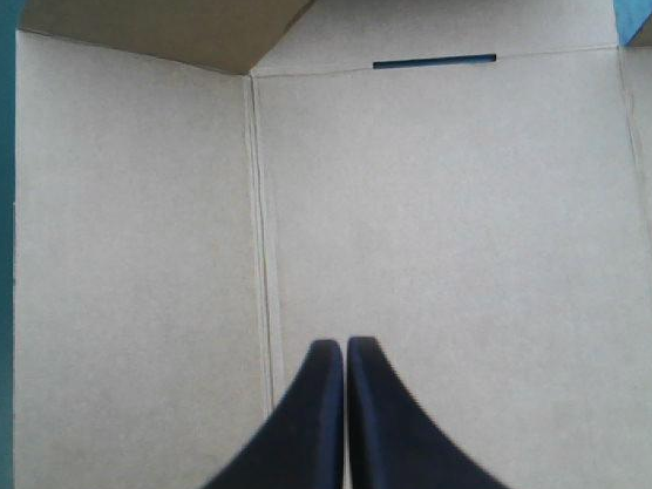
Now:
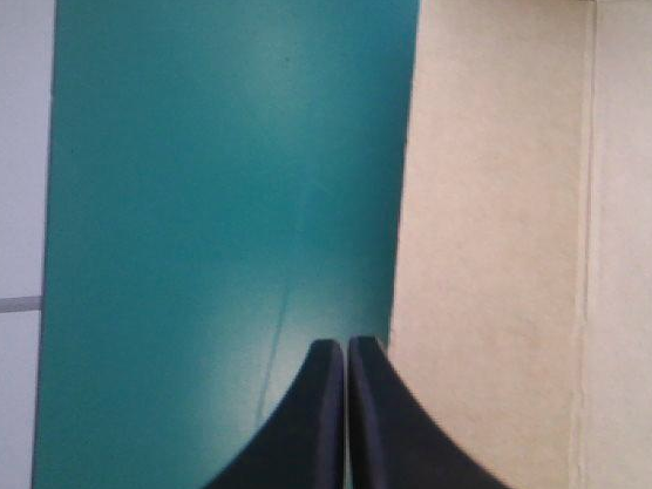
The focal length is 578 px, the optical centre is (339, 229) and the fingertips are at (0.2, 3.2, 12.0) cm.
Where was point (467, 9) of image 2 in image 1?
[86, 85]
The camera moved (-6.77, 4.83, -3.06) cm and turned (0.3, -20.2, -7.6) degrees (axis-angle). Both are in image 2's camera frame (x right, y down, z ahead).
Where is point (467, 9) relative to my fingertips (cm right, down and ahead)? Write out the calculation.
In image 1: (86, 85)
Lens distortion: small
Corrected for the turn = (86, 85) rotated by (-0.3, 20.2, 7.6) degrees = (323, 82)
Disparity in x = 323 - 467 = -144 px
Pixels from centre = 323 - 339 = -16 px
Depth = (focal length * move right - pixels from centre * move ahead) / disparity = (578 * (-6.77) - (-16) * (-3.06)) / (-144) = (-3913.06 - 48.96) / (-144) = -3962.02 / (-144) = 27.5 cm
Right of the camera ~ 6.0 cm
Down from the camera ~ -10.3 cm
From the fingertips = (right, down, depth) - fingertips = (6.0, -10.3, 27.5) - (0.2, 3.2, 12.0) = (5.8, -13.5, 15.5) cm
Is that point where the fingertips would close? no
